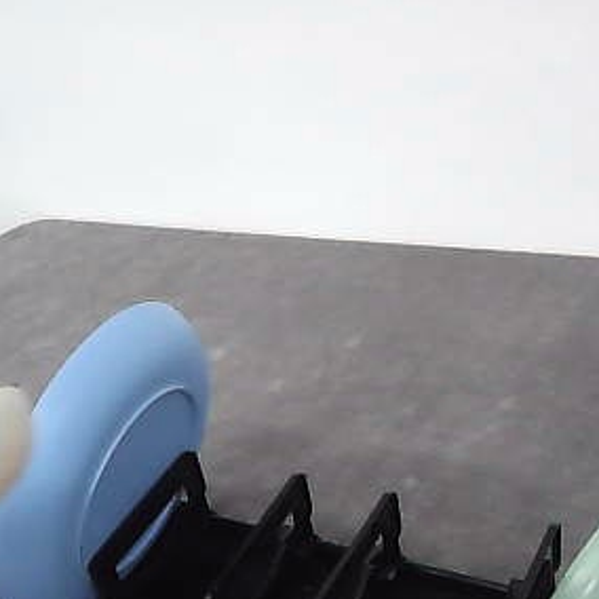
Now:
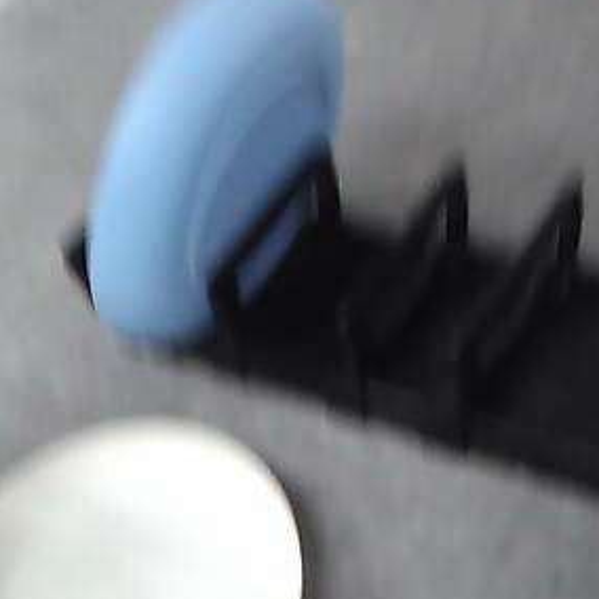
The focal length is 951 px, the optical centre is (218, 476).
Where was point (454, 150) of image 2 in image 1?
[298, 466]
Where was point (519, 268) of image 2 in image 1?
[352, 567]
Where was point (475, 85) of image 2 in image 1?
[317, 409]
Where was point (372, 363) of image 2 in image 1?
out of view
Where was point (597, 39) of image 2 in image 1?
[413, 378]
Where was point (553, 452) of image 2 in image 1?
out of view
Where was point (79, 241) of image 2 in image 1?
out of view
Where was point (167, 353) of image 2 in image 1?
out of view
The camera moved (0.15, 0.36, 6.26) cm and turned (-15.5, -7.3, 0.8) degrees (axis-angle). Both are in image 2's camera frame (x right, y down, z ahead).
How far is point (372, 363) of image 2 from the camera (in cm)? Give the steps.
Same point in image 1: out of view, so can't triangulate
Estimated depth: about 46.5 cm
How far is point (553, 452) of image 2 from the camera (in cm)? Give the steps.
Same point in image 1: out of view, so can't triangulate
Estimated depth: about 40.3 cm
